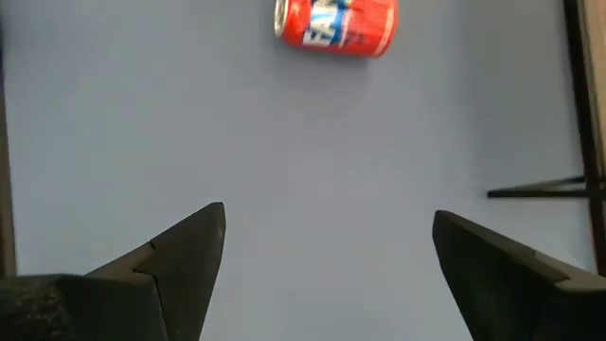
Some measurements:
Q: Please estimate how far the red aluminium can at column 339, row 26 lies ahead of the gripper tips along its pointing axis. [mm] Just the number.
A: 226
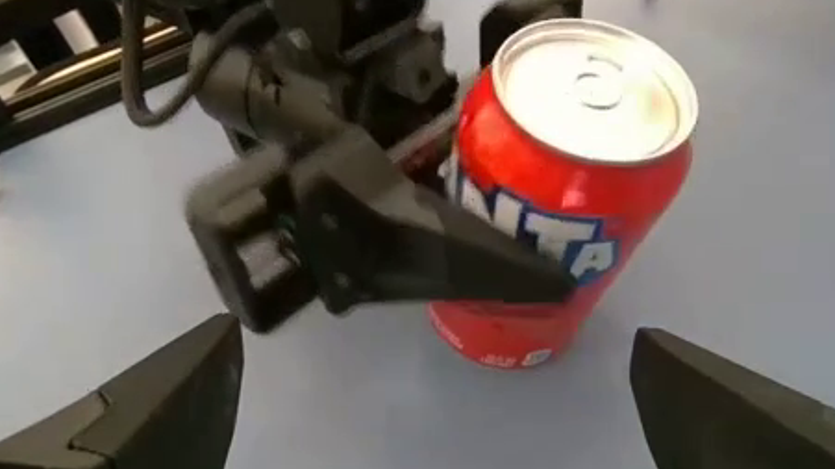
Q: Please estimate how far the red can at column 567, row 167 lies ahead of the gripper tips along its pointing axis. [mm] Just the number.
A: 47
